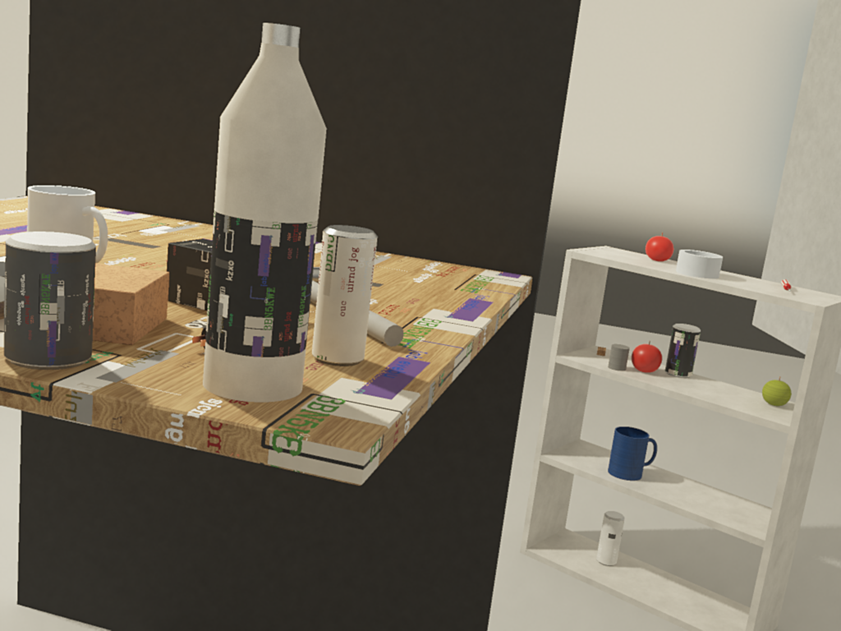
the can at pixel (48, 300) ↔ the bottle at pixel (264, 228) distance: 7.9 inches
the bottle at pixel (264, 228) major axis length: 12.2 inches
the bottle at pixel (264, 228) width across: 3.4 inches
